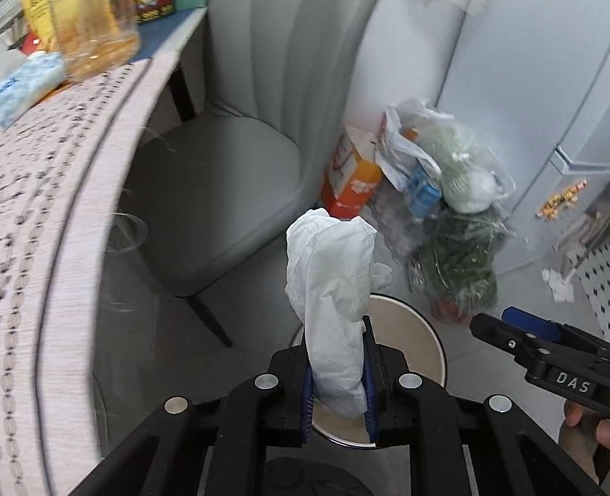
> Give a pixel on the bin, and its distance along the optical axis in centimeters.
(x=425, y=342), 44.0 cm
